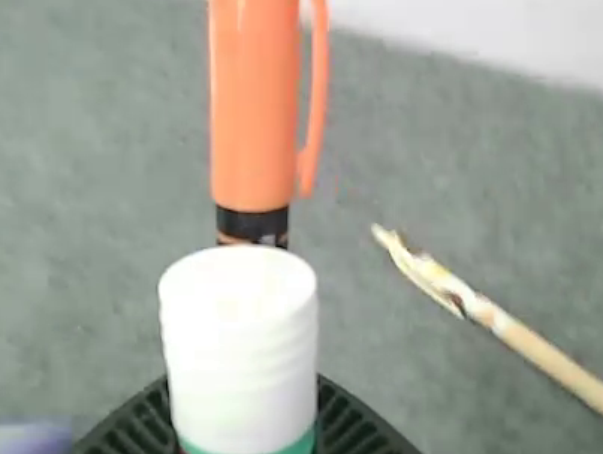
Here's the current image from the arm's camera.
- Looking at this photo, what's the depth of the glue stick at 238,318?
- about 9.2 cm
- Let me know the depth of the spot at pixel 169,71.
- about 40.3 cm
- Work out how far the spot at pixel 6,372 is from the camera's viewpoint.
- about 31.2 cm
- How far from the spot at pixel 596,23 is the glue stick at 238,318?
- about 33.8 cm
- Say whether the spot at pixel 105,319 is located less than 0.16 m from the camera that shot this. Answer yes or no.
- no
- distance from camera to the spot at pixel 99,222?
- about 35.2 cm
